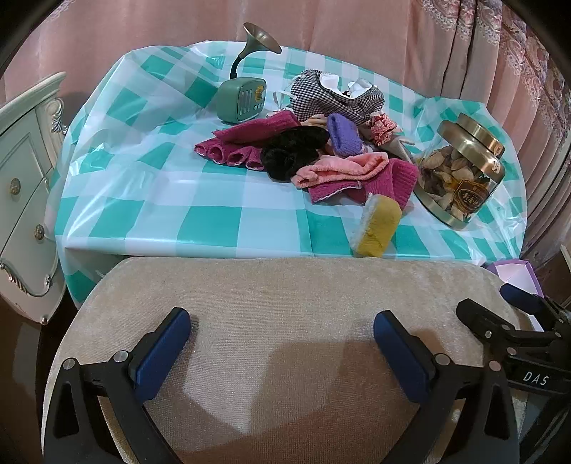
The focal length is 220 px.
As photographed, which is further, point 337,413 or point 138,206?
point 138,206

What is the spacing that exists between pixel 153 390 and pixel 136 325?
0.190ft

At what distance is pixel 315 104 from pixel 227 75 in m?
0.35

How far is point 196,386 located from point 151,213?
17.9 centimetres

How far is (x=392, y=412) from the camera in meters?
0.08

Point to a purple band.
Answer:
(344, 136)

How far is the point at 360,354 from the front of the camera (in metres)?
0.11

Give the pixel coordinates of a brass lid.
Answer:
(473, 146)

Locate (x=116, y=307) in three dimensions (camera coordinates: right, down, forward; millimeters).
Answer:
(-115, 42, 117)

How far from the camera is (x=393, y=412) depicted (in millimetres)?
77

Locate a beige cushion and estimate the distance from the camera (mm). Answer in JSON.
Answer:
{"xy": [286, 286], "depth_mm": 148}

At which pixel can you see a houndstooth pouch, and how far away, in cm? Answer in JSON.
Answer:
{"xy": [332, 96], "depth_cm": 23.8}

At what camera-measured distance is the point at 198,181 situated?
0.787 feet

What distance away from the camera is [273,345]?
113 millimetres

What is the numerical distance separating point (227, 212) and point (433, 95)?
0.80m

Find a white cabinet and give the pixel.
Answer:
(21, 200)

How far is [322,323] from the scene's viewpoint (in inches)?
4.95

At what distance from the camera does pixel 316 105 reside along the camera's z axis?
25.2 cm

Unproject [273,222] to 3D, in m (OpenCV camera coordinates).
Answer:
(-0.008, -0.023, 0.217)

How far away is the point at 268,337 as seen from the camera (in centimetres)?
11.7

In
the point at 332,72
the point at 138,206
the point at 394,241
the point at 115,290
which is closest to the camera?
the point at 115,290

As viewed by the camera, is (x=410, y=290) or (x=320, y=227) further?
(x=320, y=227)

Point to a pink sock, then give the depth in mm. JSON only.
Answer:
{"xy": [343, 168], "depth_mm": 232}
